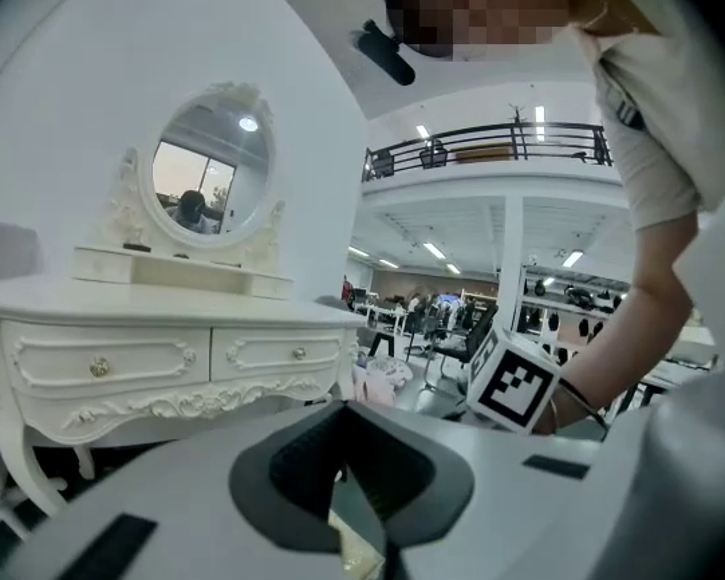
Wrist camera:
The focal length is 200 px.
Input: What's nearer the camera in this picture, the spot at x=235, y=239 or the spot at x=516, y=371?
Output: spot at x=516, y=371
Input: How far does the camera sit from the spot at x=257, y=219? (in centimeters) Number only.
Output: 71.5
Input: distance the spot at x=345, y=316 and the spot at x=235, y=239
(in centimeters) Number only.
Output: 50.0
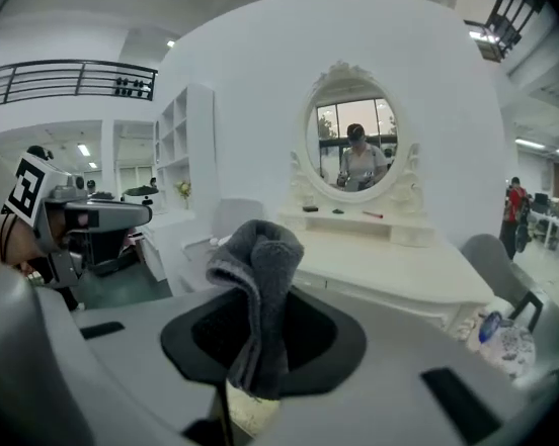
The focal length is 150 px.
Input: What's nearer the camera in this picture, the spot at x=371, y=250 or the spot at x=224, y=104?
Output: spot at x=371, y=250
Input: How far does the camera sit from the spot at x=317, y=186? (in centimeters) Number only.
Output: 75.9
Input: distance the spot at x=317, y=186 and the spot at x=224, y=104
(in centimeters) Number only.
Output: 107.5
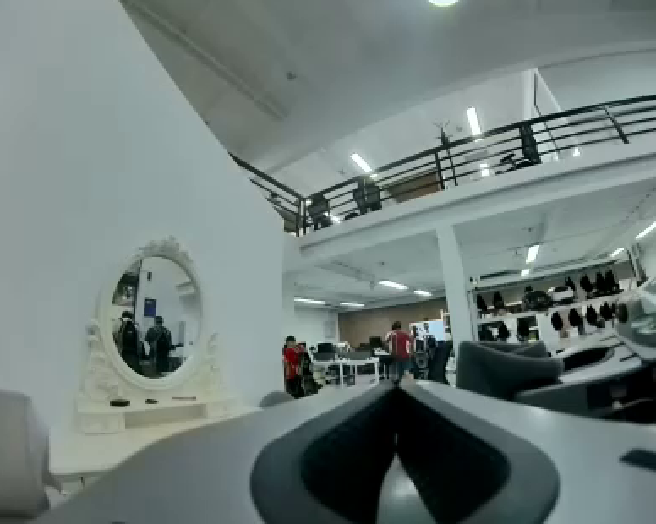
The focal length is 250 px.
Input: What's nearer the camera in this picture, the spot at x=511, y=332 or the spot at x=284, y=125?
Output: spot at x=511, y=332
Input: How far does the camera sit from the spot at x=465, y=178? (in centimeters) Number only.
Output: 310.9
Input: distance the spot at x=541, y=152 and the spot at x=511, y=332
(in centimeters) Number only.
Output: 239.5
